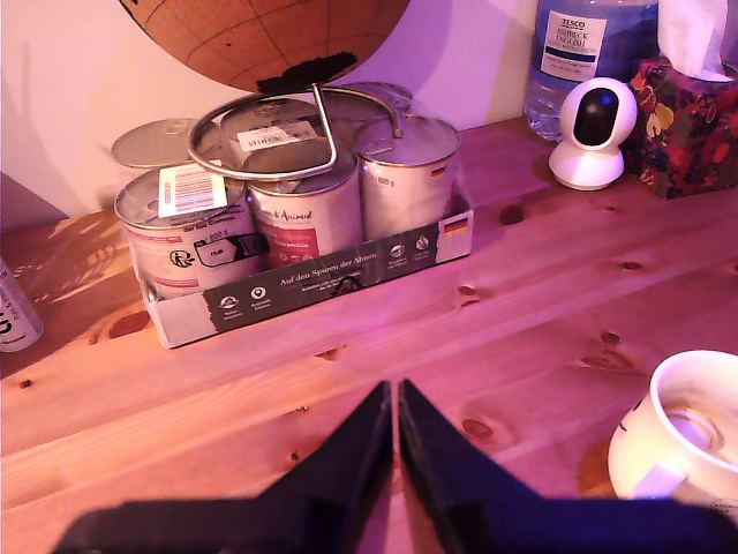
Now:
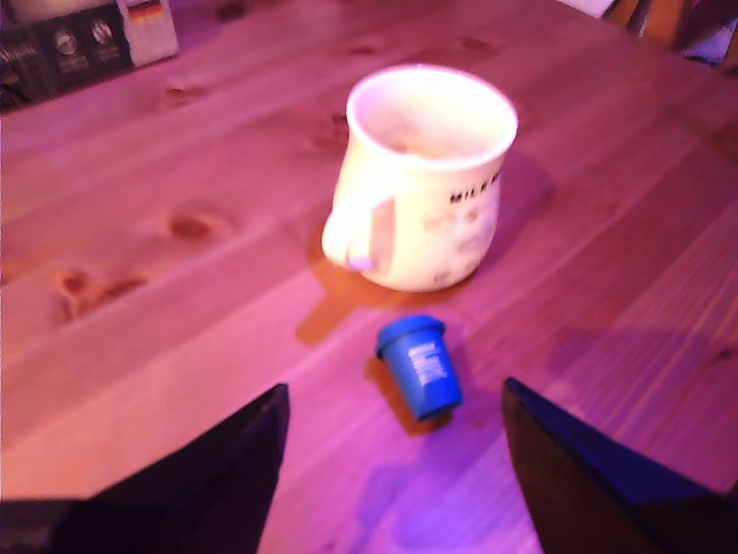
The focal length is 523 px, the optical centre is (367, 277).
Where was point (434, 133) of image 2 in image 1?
[720, 401]
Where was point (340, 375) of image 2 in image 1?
out of view
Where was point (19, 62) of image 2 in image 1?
[364, 263]
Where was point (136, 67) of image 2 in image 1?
[437, 263]
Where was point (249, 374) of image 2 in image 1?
out of view
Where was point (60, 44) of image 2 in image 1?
[393, 250]
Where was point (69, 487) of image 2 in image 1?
out of view
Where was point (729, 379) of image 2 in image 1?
out of view
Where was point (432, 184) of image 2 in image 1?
[728, 479]
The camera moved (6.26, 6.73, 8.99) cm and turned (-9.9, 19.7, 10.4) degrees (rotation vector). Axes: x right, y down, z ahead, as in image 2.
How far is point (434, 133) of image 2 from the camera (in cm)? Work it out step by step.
Same point in image 1: (720, 401)
Lens distortion: small
Corrected for the turn = (720, 401) rotated by (9.9, -19.7, -10.4) degrees = (504, 257)
Shift in y = 257 - 133 = 124 px
Pixels from centre = 257 - 277 = -20 px
Depth = (focal length * move down - pixels from centre * move ahead) / shift = (523 * 6.73 - (-20) * 8.99) / 124 = (3519.79 - (-179.8)) / 124 = 3699.59 / 124 = 29.8 cm
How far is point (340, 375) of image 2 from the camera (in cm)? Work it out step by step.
Same point in image 1: out of view, so can't triangulate
Depth ~ 25.9 cm
